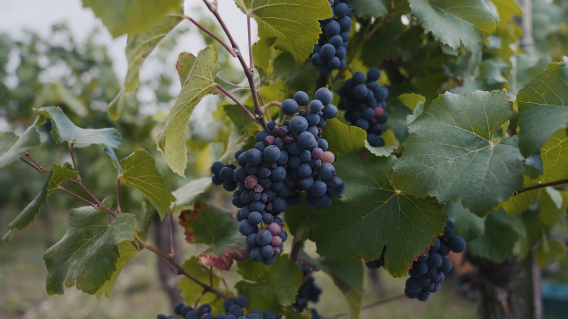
Lengthwise, the grape stem near [211, 34] comes in at around 7cm.
